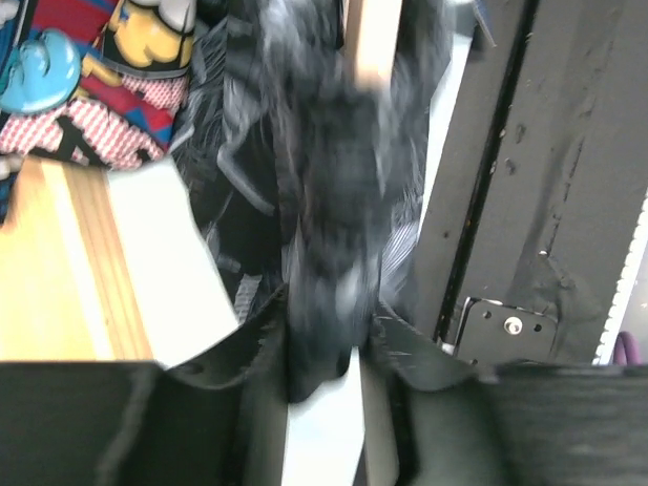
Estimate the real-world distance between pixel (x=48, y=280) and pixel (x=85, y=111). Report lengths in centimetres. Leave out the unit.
15.5
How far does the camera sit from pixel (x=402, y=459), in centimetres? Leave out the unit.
6.7
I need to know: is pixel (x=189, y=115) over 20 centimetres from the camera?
Yes
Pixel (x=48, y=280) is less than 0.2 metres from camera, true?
No
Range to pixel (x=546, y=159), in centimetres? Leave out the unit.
31.6
